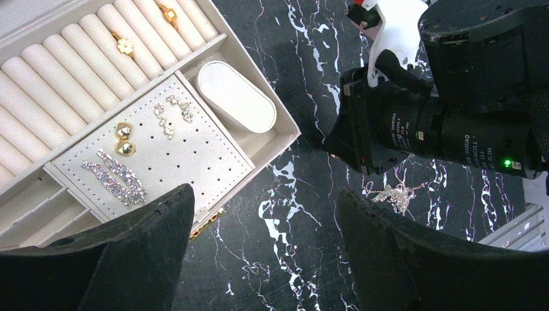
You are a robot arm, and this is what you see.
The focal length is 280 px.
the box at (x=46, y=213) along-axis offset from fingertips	8 mm
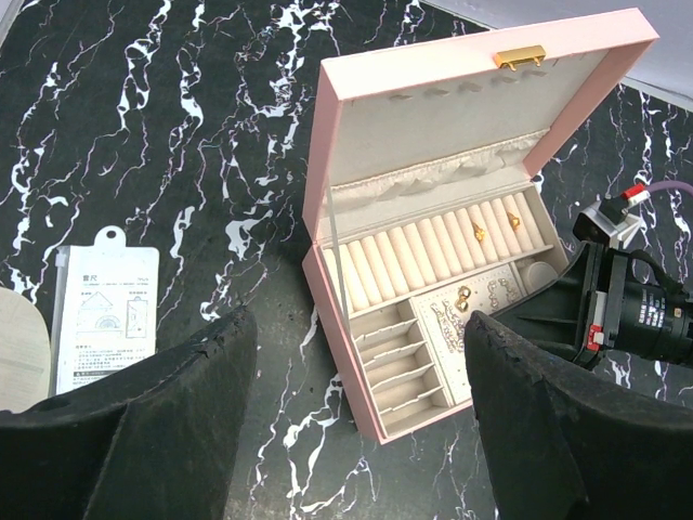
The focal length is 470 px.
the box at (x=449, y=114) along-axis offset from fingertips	208 mm
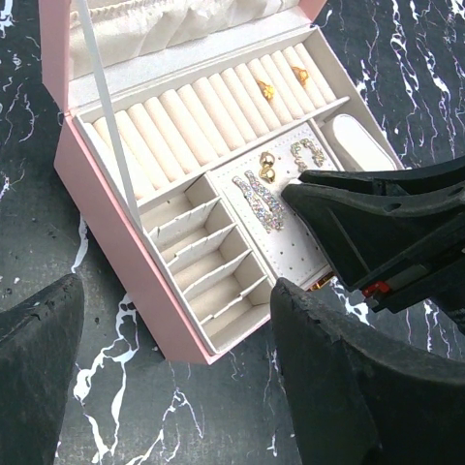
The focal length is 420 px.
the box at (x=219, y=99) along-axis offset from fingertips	190 mm
